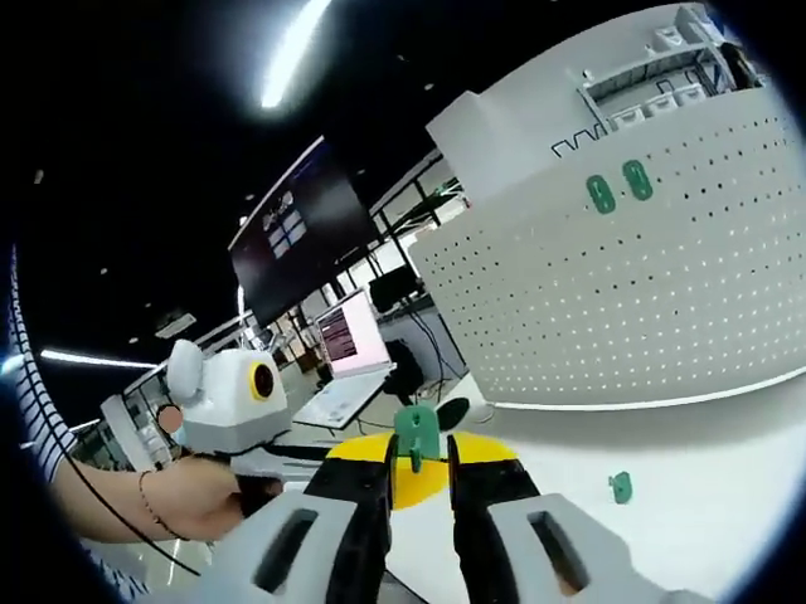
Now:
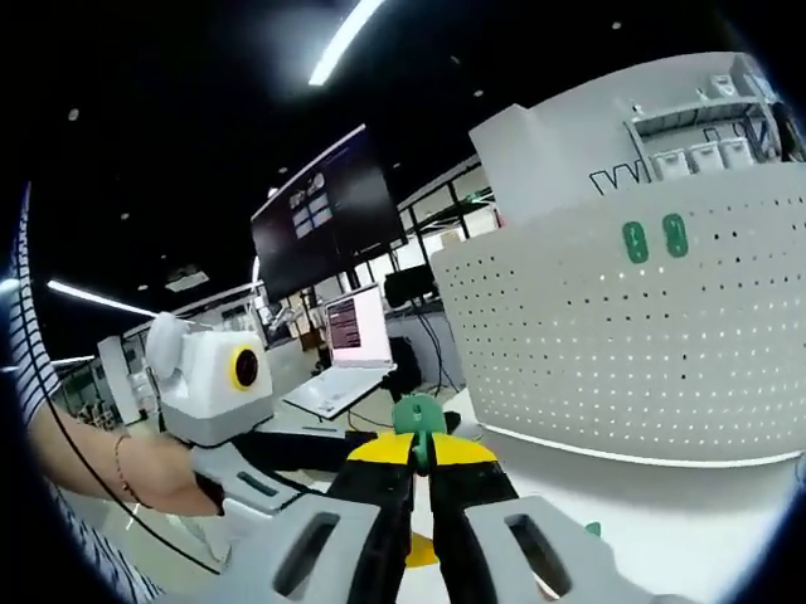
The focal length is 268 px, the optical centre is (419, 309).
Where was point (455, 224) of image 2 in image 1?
[427, 220]
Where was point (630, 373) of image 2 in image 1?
[623, 320]
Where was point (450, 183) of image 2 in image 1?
[415, 180]
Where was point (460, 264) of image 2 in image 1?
[438, 251]
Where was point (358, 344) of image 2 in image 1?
[354, 351]
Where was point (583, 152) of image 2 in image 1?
[541, 126]
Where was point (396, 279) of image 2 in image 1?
[379, 285]
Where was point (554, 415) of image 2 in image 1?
[559, 379]
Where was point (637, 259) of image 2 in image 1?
[605, 210]
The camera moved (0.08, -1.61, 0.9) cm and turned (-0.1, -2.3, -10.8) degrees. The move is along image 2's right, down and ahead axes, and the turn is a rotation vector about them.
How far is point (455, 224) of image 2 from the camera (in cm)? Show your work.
Match in image 1: (427, 220)
Lens distortion: small
Without the rotation = (427, 220) rotated by (0.1, 2.3, 10.8) degrees = (454, 223)
Shift in x = 454 − 455 = -1 px, too small to triangulate
Depth by eye ≈ 422.0 cm
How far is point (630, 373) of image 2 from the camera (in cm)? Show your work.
Match in image 1: (623, 320)
Lens distortion: too large to triangulate
Depth by eye ≈ 25.1 cm
